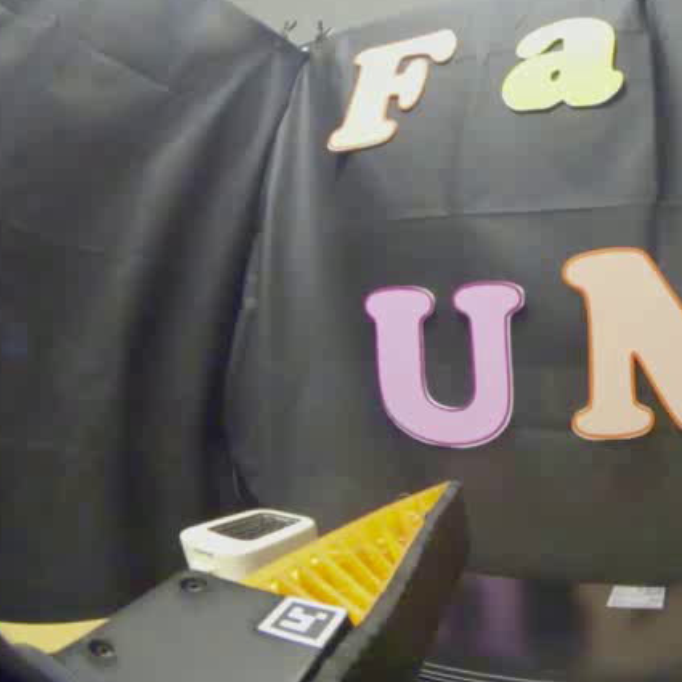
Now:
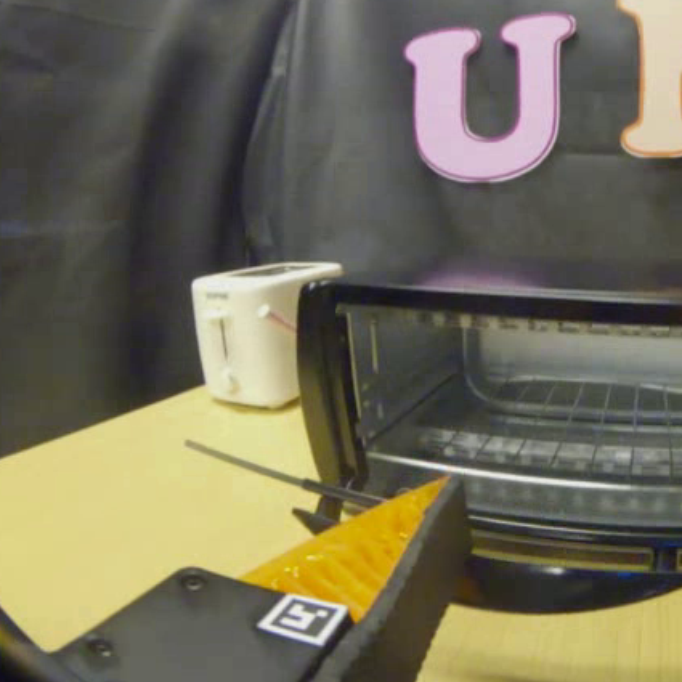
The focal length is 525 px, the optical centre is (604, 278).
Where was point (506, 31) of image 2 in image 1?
[458, 298]
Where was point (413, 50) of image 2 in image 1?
[373, 304]
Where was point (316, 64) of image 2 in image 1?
[285, 301]
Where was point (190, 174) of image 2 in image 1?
[173, 398]
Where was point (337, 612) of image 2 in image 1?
on the gripper
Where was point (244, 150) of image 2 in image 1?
[224, 375]
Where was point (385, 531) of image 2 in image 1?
on the gripper
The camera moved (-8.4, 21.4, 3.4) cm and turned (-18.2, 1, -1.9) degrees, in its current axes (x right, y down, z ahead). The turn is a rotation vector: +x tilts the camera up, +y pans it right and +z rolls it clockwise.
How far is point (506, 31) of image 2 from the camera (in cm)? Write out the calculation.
Match in image 1: (458, 298)
Lens distortion: too large to triangulate
Depth ≈ 73.7 cm
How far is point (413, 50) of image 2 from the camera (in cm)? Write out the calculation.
Match in image 1: (373, 304)
Lens distortion: too large to triangulate
Depth ≈ 76.9 cm
